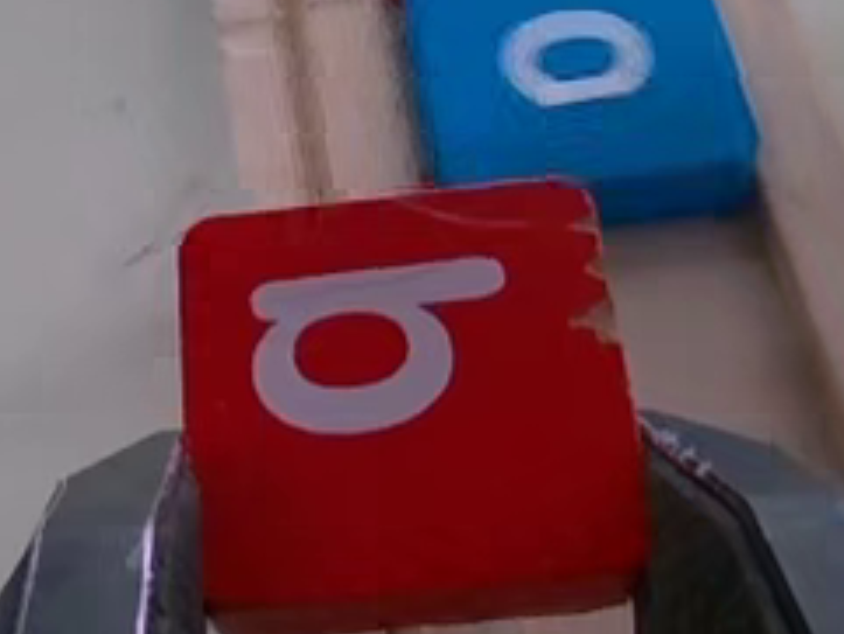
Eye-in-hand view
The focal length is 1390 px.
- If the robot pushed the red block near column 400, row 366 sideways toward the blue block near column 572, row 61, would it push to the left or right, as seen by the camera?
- Right
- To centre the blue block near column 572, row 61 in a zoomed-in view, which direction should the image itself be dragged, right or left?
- Left
